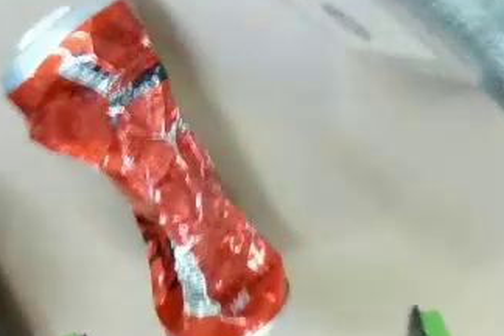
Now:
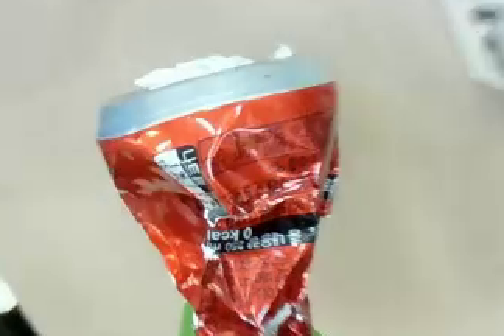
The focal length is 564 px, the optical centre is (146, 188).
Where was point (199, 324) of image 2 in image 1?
moved
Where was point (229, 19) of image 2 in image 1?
hidden
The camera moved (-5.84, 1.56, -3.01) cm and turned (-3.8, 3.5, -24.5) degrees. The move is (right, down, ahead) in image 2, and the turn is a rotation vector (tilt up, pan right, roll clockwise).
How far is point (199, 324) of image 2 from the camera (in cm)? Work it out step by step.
Same point in image 1: it moved, so can't triangulate
Depth ≈ 11.0 cm
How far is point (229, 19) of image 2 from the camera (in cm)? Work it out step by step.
Same point in image 1: hidden, so can't triangulate
Depth ≈ 24.0 cm
